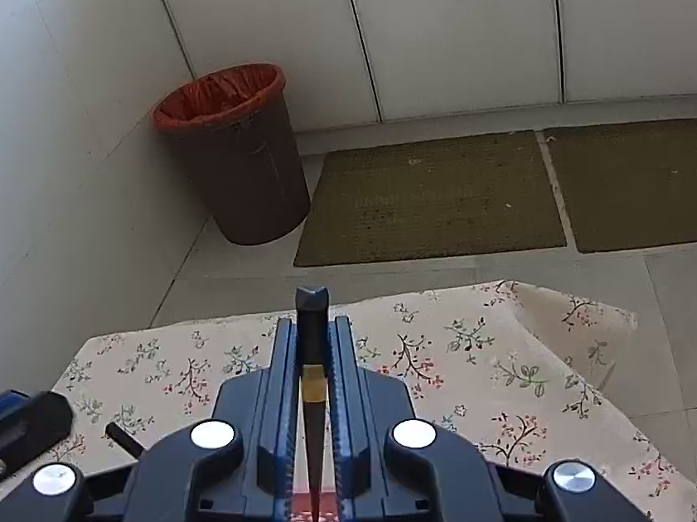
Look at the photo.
The width across the red waste bin at (228,121) works out to 21.5 centimetres.
Judging from the image, the red waste bin at (228,121) is about 36.7 centimetres long.
The distance from the camera to the red waste bin at (228,121) is 85.2 centimetres.
